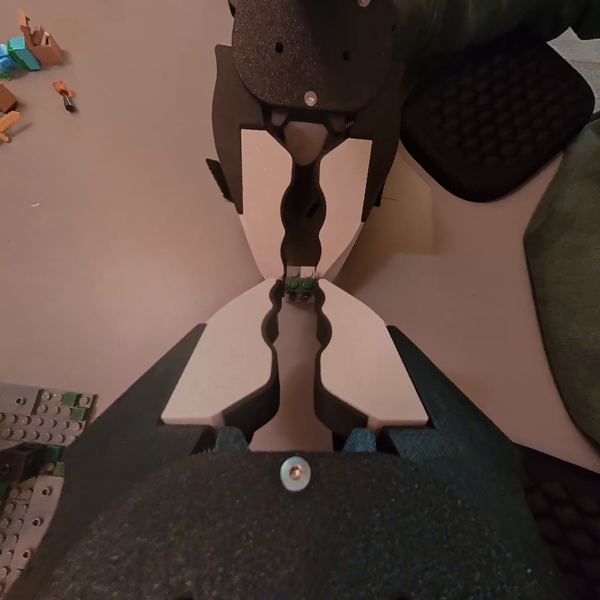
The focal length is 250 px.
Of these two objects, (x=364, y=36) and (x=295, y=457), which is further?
(x=364, y=36)

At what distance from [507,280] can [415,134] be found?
147 mm

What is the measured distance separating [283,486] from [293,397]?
0.138m

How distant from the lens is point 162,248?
196 mm

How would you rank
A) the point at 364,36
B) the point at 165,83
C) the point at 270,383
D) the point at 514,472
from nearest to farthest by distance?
the point at 270,383
the point at 364,36
the point at 514,472
the point at 165,83

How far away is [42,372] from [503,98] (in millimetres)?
426

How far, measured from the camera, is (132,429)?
0.060m

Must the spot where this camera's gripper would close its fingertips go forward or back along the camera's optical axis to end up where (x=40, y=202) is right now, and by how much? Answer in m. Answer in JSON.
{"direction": "forward", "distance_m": 0.053}

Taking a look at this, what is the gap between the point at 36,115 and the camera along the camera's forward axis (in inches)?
8.28

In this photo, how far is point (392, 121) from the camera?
5.00 inches

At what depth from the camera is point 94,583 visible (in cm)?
3.6

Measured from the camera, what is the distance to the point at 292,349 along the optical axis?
0.617ft

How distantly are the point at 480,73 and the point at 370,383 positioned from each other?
309mm

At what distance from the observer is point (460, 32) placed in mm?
200

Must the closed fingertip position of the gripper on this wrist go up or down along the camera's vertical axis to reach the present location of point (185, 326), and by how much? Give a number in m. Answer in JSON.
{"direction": "down", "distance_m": 0.029}

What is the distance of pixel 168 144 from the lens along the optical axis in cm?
21.4

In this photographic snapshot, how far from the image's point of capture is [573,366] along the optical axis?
7.17 inches

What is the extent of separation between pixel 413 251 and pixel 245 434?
7.62 inches

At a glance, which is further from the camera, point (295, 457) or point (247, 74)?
point (247, 74)

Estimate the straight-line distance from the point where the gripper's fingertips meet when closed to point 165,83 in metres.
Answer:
0.234

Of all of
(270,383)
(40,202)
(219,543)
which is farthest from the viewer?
(40,202)

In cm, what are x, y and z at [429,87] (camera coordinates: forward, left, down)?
(22.1, -11.4, -18.6)

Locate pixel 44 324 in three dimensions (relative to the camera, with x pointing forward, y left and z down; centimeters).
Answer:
(17.9, 18.1, 1.7)

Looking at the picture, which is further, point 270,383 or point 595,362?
point 595,362

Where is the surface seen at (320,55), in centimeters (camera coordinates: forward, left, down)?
(11.3, -0.9, -11.0)

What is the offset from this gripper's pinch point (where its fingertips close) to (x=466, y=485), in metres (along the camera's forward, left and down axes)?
(-0.092, -0.035, 0.047)

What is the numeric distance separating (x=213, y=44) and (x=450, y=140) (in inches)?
9.27
